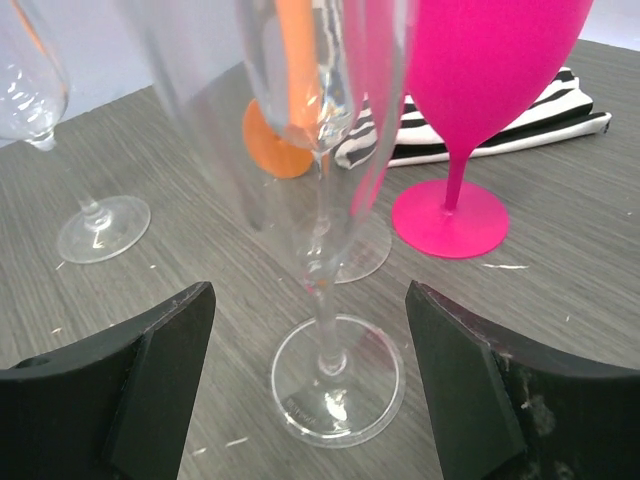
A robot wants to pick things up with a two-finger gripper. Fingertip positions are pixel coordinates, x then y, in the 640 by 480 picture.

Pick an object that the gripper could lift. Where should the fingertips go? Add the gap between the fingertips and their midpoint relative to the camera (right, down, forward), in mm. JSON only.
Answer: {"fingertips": [[76, 213], [116, 222]], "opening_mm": 39, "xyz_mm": [-161, -20, 287]}

